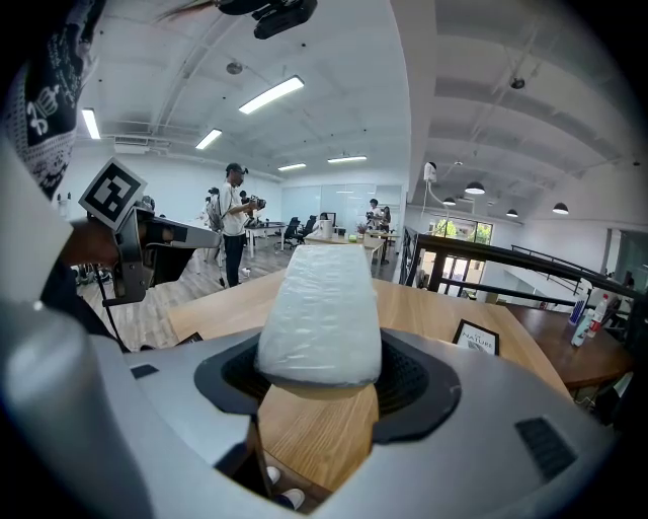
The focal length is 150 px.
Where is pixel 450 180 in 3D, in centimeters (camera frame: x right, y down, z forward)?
(463.6, -276.7, 442.9)

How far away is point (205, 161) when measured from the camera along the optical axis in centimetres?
371.0

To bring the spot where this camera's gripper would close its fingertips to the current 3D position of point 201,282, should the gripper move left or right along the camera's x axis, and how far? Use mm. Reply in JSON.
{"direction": "left", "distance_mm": 1942}

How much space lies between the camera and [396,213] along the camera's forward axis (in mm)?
4602

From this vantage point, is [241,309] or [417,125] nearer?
[241,309]

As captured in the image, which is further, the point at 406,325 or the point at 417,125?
the point at 417,125

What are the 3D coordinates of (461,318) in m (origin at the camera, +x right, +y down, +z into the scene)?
(0.498, 0.231, 0.429)

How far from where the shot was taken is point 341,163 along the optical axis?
5001 millimetres

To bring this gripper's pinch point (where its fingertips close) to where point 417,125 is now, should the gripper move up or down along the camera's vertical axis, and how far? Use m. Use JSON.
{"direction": "up", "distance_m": 1.396}

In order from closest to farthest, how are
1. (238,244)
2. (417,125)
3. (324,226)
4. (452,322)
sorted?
(452,322)
(417,125)
(238,244)
(324,226)

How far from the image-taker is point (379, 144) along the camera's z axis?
4.01 meters

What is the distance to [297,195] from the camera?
19.319 ft

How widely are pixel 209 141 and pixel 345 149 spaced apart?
4.01m

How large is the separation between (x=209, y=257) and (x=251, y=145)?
13.551ft

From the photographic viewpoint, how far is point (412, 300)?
1.879 ft

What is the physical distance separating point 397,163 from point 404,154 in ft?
1.26

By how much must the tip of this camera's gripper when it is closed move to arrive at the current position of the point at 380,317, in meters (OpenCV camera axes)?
(0.187, 0.150, 0.358)

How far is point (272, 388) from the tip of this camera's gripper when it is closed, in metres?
0.24

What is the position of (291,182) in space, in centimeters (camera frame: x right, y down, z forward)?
(-139.4, -299.2, 591.0)

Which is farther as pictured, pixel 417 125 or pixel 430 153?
pixel 430 153

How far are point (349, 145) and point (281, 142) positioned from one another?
2.25 m

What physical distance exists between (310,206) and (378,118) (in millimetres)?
3716

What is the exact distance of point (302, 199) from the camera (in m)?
5.83

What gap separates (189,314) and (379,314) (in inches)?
24.17

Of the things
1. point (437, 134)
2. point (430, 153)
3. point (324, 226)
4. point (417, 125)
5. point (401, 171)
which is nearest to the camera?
point (417, 125)

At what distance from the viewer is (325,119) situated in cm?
313.4

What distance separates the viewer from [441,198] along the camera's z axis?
4.51 metres
